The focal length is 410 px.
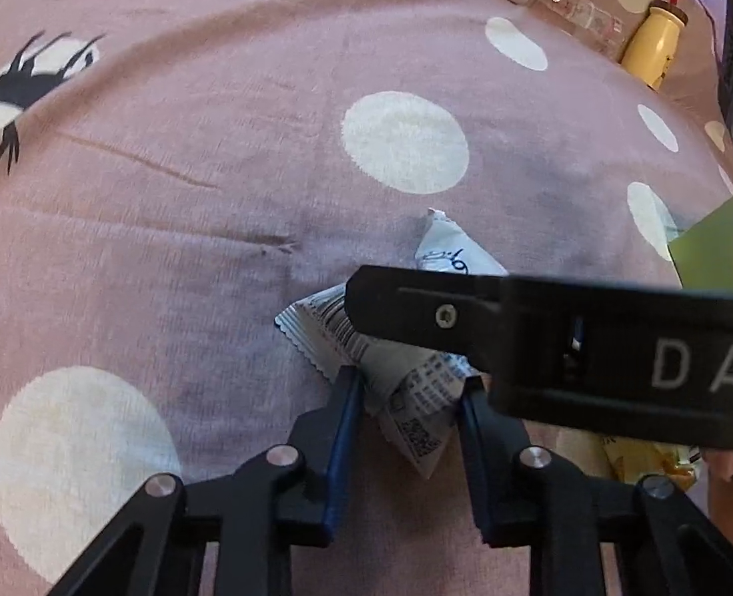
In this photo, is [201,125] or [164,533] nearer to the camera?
[164,533]

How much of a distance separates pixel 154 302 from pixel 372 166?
0.350ft

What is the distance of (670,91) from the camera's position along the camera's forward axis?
438mm

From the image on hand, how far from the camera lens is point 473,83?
22.9 cm

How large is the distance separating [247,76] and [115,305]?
0.402ft

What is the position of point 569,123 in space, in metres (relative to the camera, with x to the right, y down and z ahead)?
(0.146, -0.128, 0.253)

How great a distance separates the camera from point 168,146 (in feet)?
0.463

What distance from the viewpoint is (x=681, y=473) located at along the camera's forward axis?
0.121 meters

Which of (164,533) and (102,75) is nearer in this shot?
(164,533)

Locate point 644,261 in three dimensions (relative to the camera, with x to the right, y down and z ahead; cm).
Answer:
(17.6, -2.1, 21.7)

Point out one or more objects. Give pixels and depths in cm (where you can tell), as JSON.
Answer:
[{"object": "pink dotted bedspread", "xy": [161, 240], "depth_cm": 12.7}, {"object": "green box", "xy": [724, 247], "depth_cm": 18.8}, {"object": "yellow snack packet", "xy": [641, 455], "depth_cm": 13.3}, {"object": "clear bottle", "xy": [574, 13]}, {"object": "yellow bottle", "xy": [654, 40], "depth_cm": 37.1}]

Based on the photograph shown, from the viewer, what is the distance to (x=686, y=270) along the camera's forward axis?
0.720 feet

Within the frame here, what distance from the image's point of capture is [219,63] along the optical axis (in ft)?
0.546

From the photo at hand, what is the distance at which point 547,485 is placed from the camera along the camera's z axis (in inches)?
2.61

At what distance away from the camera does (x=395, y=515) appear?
11.6cm

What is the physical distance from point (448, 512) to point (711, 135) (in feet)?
2.461

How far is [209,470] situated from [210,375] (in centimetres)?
2.9

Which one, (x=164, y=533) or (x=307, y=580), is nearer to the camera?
(x=164, y=533)
